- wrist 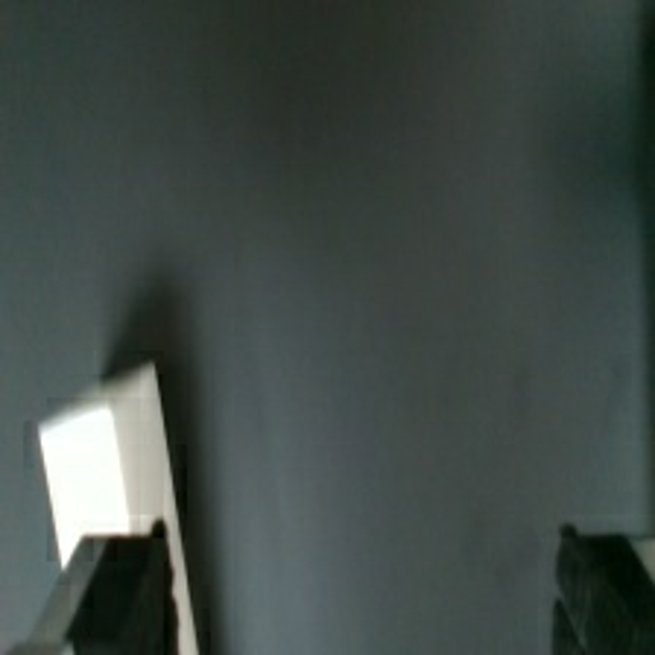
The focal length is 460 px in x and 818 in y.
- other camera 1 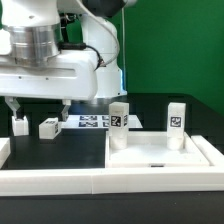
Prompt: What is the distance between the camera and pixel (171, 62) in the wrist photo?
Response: In camera coordinates, pixel (171, 62) in the wrist photo has a depth of 15.7 cm.

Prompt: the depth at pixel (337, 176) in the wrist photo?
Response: The distance from the camera to pixel (337, 176) in the wrist photo comes out to 15.9 cm.

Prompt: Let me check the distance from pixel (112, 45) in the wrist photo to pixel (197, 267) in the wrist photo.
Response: Measured point to point, pixel (112, 45) in the wrist photo and pixel (197, 267) in the wrist photo are 5.0 cm apart.

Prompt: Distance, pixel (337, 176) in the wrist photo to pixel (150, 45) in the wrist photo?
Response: In the real scene, pixel (337, 176) in the wrist photo and pixel (150, 45) in the wrist photo are separated by 6.8 cm, point to point.

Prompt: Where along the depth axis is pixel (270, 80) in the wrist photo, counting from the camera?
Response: Pixel (270, 80) in the wrist photo is at a depth of 15.7 cm.

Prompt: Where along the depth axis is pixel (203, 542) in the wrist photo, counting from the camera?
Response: Along the camera's viewing axis, pixel (203, 542) in the wrist photo is 16.7 cm out.

